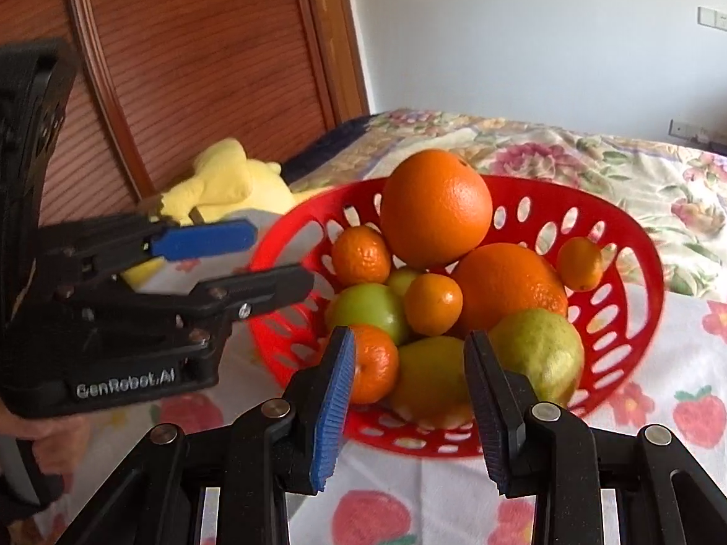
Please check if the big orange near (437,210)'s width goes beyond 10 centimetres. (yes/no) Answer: No.
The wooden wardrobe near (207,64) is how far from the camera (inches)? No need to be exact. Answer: 31 inches, roughly.
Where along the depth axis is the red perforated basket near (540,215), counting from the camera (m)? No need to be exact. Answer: I'd say 0.29 metres.
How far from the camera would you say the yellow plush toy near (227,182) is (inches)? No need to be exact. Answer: It's 26 inches away.
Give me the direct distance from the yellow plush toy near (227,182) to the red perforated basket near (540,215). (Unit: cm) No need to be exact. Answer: It's about 59 centimetres.
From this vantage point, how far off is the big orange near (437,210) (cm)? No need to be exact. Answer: 25 centimetres.
